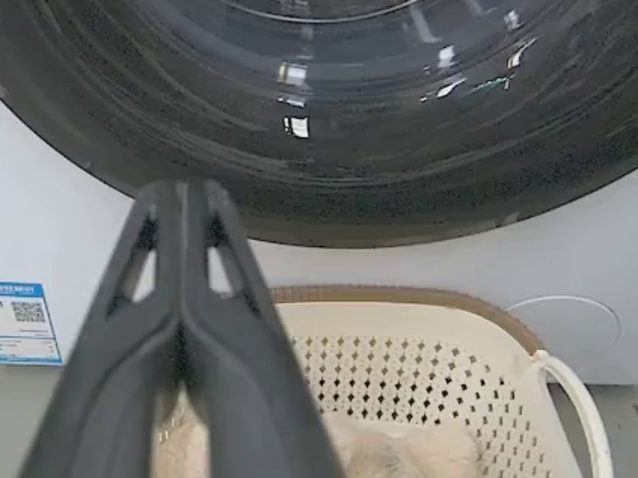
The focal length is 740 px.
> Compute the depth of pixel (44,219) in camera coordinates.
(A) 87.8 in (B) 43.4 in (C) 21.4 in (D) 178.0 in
(C) 21.4 in
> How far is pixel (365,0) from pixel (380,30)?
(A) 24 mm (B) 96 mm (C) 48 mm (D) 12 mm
(A) 24 mm
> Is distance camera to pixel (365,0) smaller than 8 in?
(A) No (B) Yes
(A) No
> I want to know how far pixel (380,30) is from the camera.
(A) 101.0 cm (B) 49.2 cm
(B) 49.2 cm
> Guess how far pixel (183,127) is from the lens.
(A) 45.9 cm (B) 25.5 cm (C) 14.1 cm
(A) 45.9 cm
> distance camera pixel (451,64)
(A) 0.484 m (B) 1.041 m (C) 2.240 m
(A) 0.484 m
